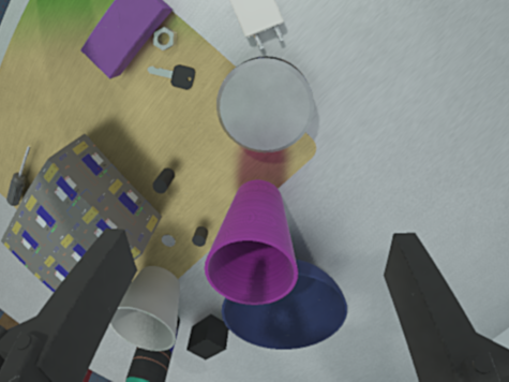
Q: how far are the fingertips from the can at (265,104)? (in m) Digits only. 0.182
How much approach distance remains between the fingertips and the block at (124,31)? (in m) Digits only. 0.188
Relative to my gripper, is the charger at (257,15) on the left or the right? left
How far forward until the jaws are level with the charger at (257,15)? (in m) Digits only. 0.199
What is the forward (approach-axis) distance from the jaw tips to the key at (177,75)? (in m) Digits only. 0.211
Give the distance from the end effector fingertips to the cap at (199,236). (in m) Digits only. 0.258
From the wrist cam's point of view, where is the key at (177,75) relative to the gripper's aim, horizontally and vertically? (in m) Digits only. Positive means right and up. (-0.093, 0.040)
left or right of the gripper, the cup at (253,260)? left
